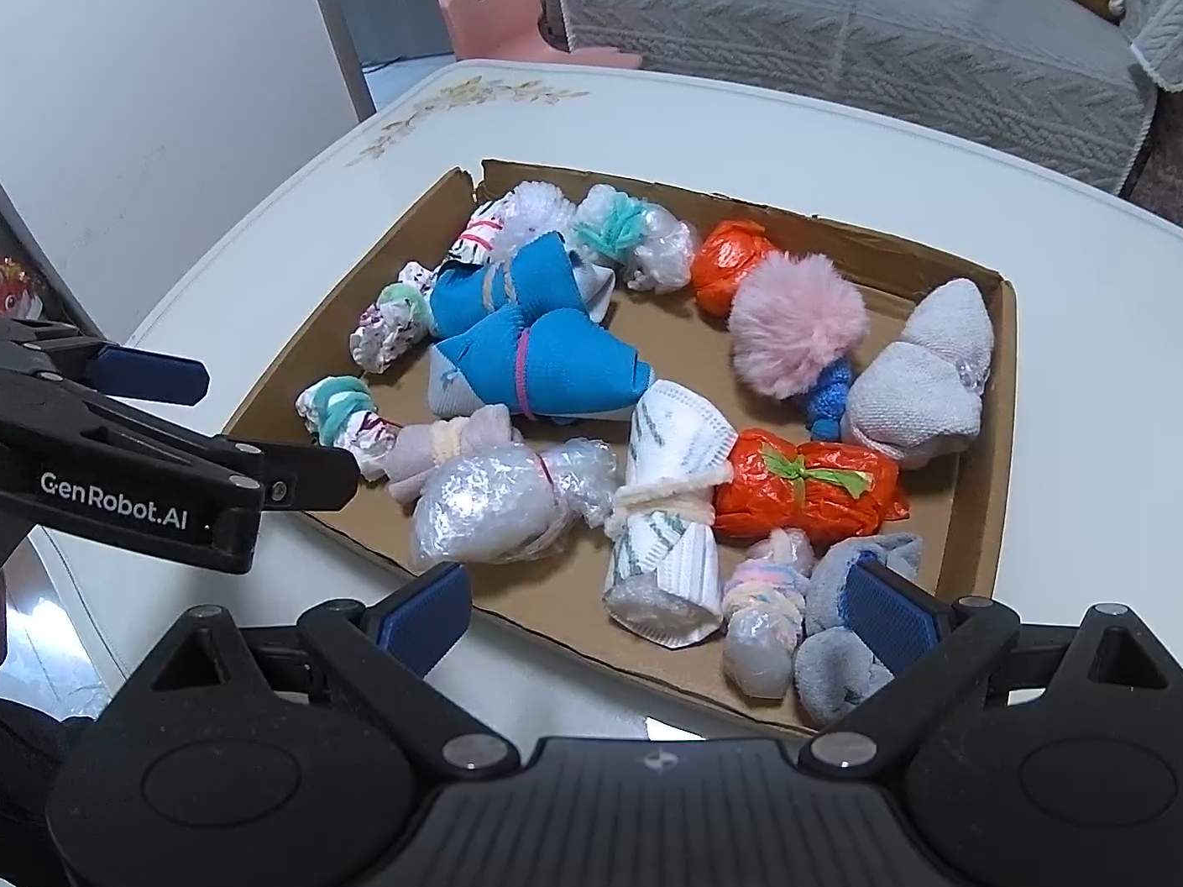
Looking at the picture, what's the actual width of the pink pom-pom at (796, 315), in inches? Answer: Somewhere near 2.2 inches.
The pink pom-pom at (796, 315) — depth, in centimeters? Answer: Looks like 23.0 centimeters.
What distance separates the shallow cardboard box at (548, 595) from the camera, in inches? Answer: Roughly 8.5 inches from the viewpoint.
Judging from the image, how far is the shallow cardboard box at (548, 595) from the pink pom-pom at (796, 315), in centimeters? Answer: approx 13.8 centimeters
